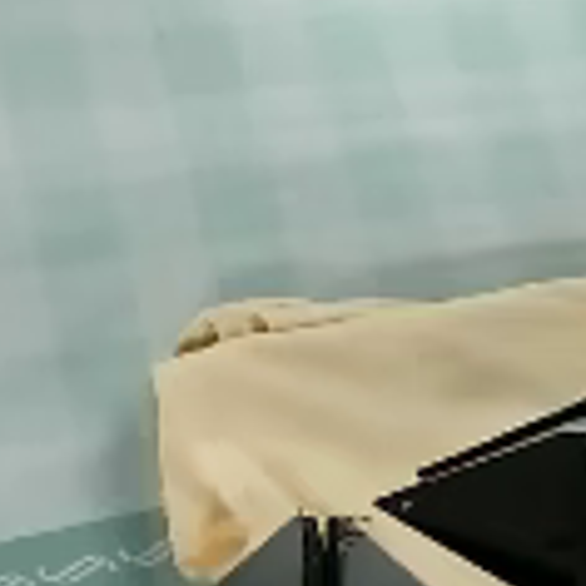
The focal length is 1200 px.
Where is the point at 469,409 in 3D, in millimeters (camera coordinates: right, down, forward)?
(82, 54, 552)

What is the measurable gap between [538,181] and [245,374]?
204 mm

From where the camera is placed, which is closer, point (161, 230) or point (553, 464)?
point (553, 464)

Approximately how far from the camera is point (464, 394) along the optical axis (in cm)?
55.2

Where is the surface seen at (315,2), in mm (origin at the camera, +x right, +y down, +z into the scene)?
(12, -148, 621)

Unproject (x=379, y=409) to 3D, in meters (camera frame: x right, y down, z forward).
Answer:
(0.039, 0.052, 0.528)

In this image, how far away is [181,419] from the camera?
0.505m

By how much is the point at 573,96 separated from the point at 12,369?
32.9 cm

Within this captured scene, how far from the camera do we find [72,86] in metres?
0.569

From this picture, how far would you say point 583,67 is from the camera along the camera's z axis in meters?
0.651

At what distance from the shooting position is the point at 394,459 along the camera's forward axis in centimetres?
51.8

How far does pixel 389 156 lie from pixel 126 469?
0.207 metres

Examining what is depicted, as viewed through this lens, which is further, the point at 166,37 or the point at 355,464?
the point at 166,37

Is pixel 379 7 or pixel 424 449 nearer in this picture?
pixel 424 449

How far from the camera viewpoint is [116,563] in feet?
1.623

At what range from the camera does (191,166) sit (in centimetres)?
57.0

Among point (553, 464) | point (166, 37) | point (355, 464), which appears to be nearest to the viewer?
point (553, 464)

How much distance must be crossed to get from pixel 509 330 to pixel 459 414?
0.053 metres

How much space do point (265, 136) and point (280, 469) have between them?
0.174 meters

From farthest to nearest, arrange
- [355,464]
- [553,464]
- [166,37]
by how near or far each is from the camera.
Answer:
1. [166,37]
2. [355,464]
3. [553,464]

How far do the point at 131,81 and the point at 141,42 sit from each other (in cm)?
2.3

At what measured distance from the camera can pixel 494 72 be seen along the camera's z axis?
63.5 cm

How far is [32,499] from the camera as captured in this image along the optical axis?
49.6 centimetres
